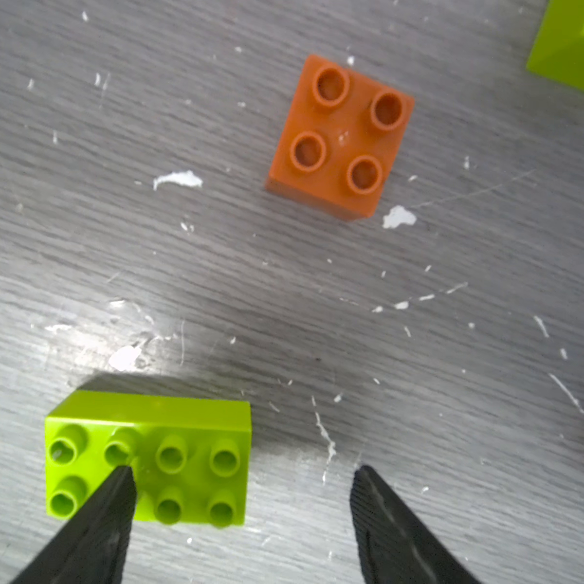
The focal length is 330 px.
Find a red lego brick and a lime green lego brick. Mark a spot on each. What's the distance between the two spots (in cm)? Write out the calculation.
Red lego brick: pixel (349, 114), depth ~ 8.6 cm
Lime green lego brick: pixel (180, 439), depth ~ 9.7 cm
Gap in the image plane ~ 9.6 cm
Depth gap = 9.7 - 8.6 = 1.1 cm
Total distance = sqrt(gap in the image plane**2 + depth gap**2) = sqrt(9.6**2 + 1.1**2) = 9.7 cm
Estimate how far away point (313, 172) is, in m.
0.087
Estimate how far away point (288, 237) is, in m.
0.109
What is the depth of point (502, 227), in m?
0.109
